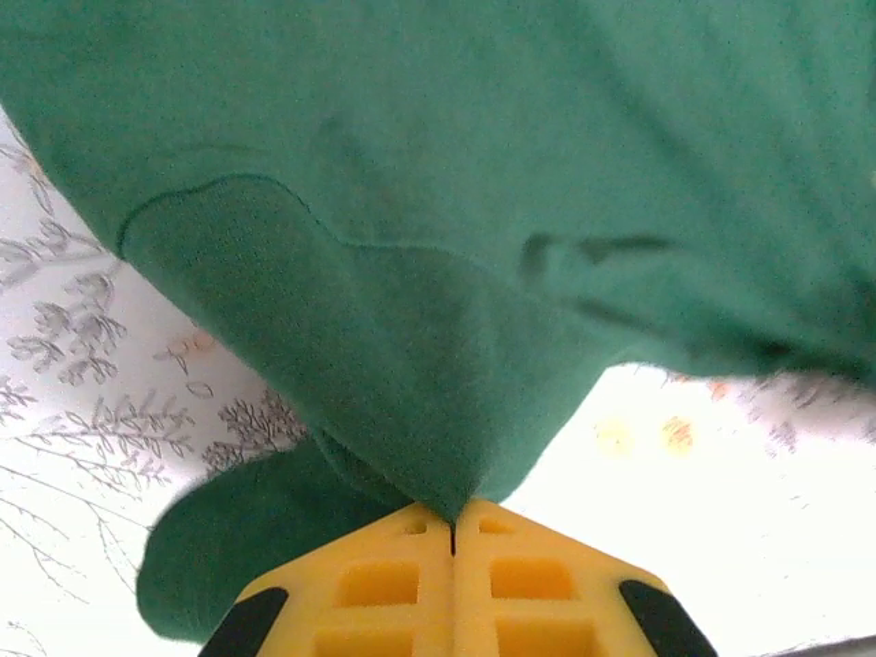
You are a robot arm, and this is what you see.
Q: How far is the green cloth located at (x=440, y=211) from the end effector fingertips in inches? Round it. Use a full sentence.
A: The green cloth lies roughly 6 inches from the fingertips.
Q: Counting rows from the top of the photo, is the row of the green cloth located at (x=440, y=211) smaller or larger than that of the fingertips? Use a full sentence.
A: The row number is smaller for the green cloth located at (x=440, y=211).
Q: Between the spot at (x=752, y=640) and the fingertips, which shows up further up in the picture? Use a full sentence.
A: The fingertips are further up in the picture.
